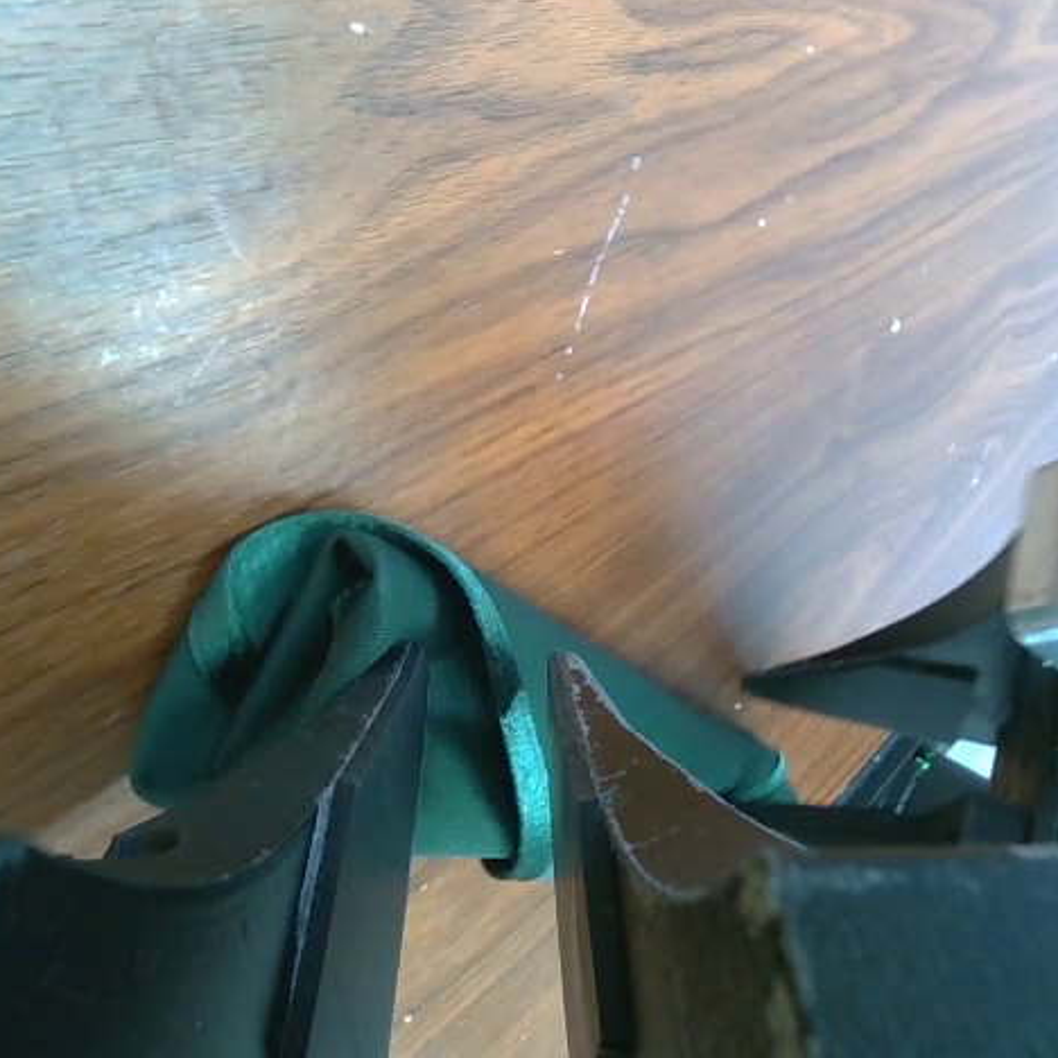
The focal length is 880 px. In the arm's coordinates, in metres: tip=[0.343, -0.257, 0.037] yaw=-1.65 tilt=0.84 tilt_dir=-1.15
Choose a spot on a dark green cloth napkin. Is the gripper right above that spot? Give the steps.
Dark green cloth napkin: pixel (319, 593)
Spot straight below the gripper: (476, 663)
Offset right in the picture ~ -0.019 m
Offset up in the picture ~ 0.016 m
Picture right, in the arm's axes = (cos(yaw), sin(yaw)) = (cos(-1.65), sin(-1.65)) = (-0.079, -0.997)
Picture up, in the arm's axes = (-sin(yaw), cos(yaw)) = (0.997, -0.079)
Move = offset right * picture right + offset up * picture up = -0.019 * (-0.079, -0.997) + 0.016 * (0.997, -0.079) = (0.017, 0.018) m
Target = tip + move = (0.343, -0.257) + (0.017, 0.018) = (0.360, -0.239) m
Distance to move = sqrt(0.017**2 + 0.018**2) = 0.025 m
Lined up (within 0.02 m)? 0.025 >= 0.02, so no
